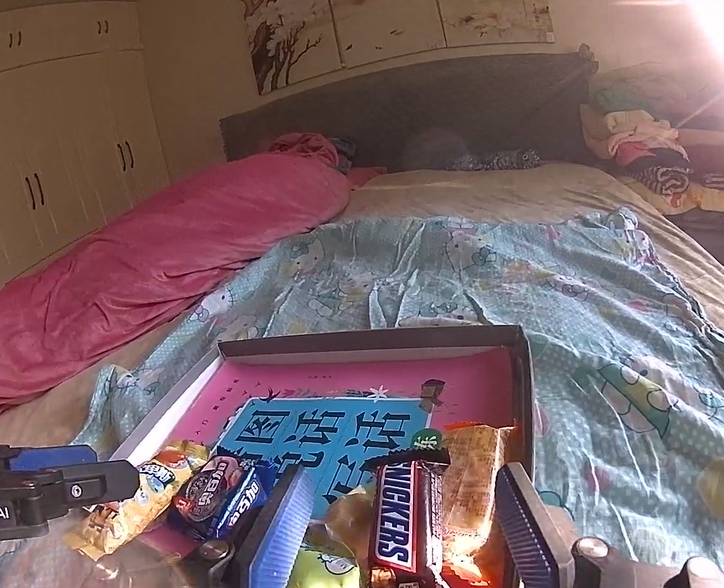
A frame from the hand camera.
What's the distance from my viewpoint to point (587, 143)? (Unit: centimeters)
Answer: 153.2 cm
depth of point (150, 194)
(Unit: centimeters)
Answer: 255.5 cm
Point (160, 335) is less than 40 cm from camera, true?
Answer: Nope
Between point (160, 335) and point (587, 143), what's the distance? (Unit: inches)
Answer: 72.0 in
